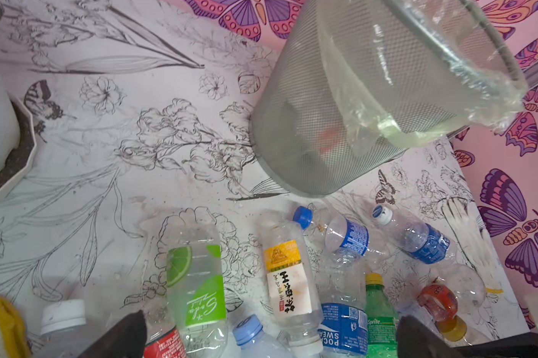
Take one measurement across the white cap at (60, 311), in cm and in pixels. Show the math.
Actual span ~ 2.1 cm
Opposite edges: (58, 302), (64, 328)
Span in the image = sqrt((64 - 58)**2 + (328 - 302)**2) = 27 px
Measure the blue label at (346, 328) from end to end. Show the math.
Actual span ~ 5.6 cm
Opposite edges: (322, 325), (367, 331)
Span in the image = sqrt((367 - 322)**2 + (331 - 325)**2) = 45 px
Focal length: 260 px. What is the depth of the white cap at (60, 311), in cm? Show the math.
Distance from the camera = focal length * actual span / span in the image = 260 * 2.1 / 27 = 20.2 cm
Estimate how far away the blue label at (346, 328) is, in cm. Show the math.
Distance from the camera = focal length * actual span / span in the image = 260 * 5.6 / 45 = 32.4 cm
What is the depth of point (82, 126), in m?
0.335
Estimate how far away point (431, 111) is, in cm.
23.4
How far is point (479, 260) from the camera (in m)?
0.596
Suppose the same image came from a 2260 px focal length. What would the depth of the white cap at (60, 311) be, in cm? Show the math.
Distance from the camera = focal length * actual span / span in the image = 2260 * 2.1 / 27 = 175.8 cm
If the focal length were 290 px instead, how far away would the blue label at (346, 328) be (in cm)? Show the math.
Distance from the camera = focal length * actual span / span in the image = 290 * 5.6 / 45 = 36.1 cm
